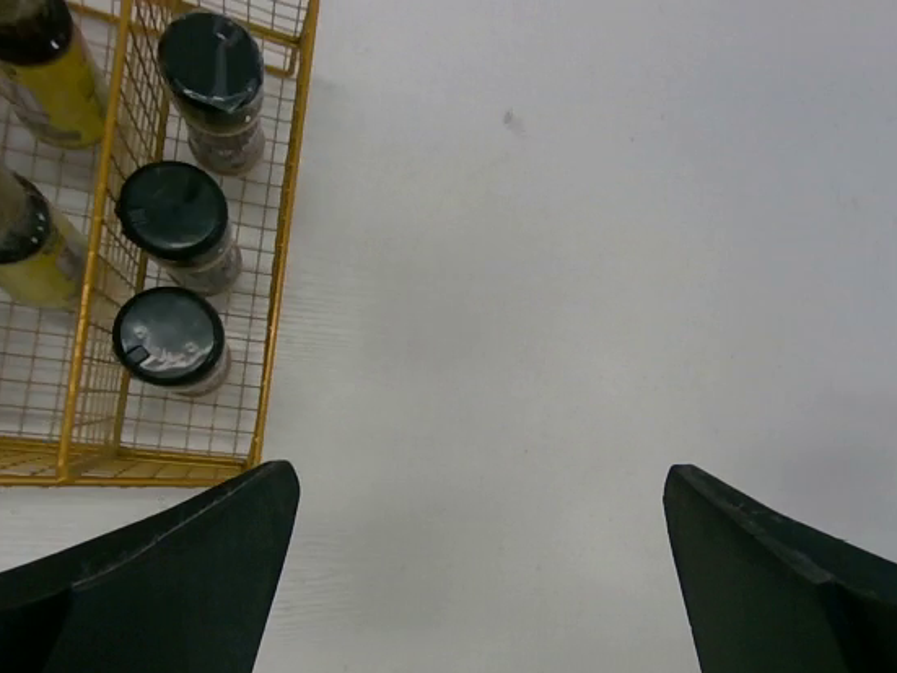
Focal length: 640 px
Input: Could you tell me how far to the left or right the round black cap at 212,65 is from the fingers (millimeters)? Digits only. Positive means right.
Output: -119
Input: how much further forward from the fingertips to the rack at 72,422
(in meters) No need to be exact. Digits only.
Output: 0.08
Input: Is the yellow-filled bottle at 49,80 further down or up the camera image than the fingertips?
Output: up
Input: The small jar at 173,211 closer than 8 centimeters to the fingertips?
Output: no
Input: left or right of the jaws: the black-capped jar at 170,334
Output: left
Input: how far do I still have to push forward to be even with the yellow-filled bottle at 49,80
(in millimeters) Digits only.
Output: 186
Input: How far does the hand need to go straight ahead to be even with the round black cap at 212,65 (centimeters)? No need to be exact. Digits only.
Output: 20
